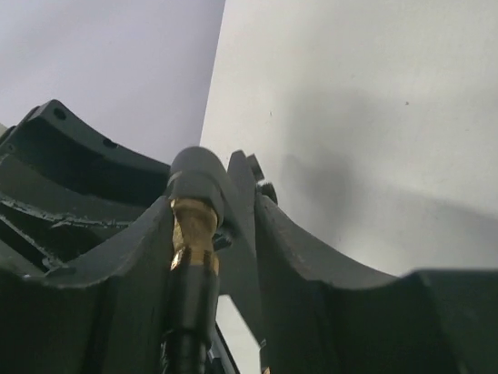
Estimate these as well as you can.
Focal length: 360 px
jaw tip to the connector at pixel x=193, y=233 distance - 1.7 cm
